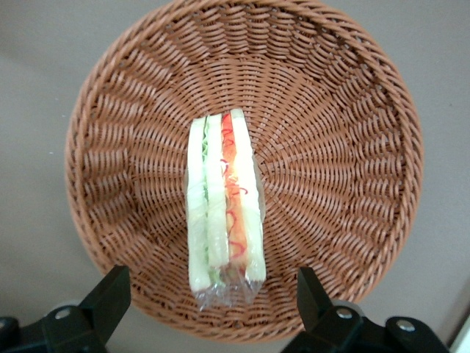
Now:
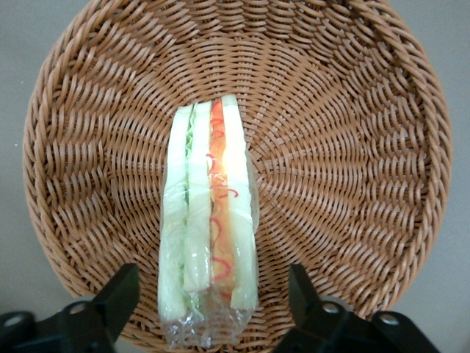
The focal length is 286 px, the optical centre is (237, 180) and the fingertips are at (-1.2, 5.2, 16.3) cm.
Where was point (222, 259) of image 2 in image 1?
[237, 242]
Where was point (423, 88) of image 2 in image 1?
[398, 102]
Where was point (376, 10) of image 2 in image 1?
[358, 39]
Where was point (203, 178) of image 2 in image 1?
[219, 179]
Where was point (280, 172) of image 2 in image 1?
[281, 173]
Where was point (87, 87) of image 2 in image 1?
[116, 104]
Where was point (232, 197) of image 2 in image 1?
[243, 194]
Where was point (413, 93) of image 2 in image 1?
[390, 106]
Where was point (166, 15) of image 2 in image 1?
[182, 42]
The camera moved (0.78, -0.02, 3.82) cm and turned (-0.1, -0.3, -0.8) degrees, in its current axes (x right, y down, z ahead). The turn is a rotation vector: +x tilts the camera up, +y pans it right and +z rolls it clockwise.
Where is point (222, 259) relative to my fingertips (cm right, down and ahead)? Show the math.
In image 1: (237, 242)
Lens distortion: small
With the camera's turn undone = (237, 242) rotated by (0.1, 0.3, 0.8) degrees = (238, 241)
Parallax in y = 241 - 259 = -18 px
Pixels from centre = 241 - 180 = 61 px
Depth = (focal length * move down - pixels from centre * move ahead) / parallax = (286 * (-0.02) - 61 * 3.82) / (-18) = (-5.72 - 233.02) / (-18) = -238.74 / (-18) = 13.3 cm
Right of the camera = (x - centre x) * depth / focal length = (222 - 237) * 13.3 / 286 = -0.7 cm
Down from the camera = (y - centre y) * depth / focal length = (259 - 180) * 13.3 / 286 = 3.7 cm
From the fingertips = (right, down, depth) - fingertips = (-0.7, 3.7, 13.3) - (-1.2, 5.2, 16.3) = (0.5, -1.5, -3.0) cm
Between the fingers? no
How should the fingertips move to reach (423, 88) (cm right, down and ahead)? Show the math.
In image 1: (398, 102)
Lens distortion: small
With the camera's turn undone = (398, 102) rotated by (0.1, 0.3, 0.8) degrees = (401, 104)
Parallax in x = 401 - 423 = -22 px
Pixels from centre = 401 - 237 = 164 px
Depth = (focal length * move right - pixels from centre * move ahead) / parallax = (286 * 0.78 - 164 * 3.82) / (-22) = (223.08 - 626.48) / (-22) = -403.4 / (-22) = 18.3 cm
Right of the camera ~ 12.1 cm
Down from the camera ~ -5.9 cm
From the fingertips = (right, down, depth) - fingertips = (12.1, -5.9, 18.3) - (-1.2, 5.2, 16.3) = (13.3, -11.1, 2.0) cm
Between the fingers? no
